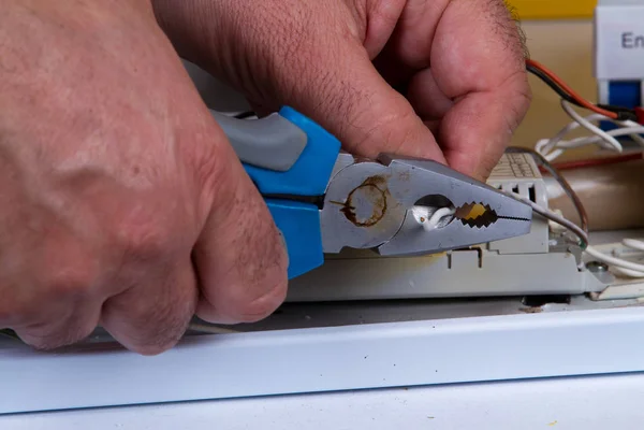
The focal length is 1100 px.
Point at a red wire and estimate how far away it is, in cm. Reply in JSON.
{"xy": [571, 90], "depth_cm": 41.2}
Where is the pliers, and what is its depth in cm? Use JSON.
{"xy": [362, 194], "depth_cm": 28.9}
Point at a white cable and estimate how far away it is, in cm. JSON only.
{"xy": [553, 216], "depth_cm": 32.4}
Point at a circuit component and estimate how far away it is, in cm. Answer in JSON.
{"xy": [467, 263], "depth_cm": 32.1}
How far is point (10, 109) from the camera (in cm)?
22.9
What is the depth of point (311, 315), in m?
0.325
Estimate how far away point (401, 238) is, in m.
0.293
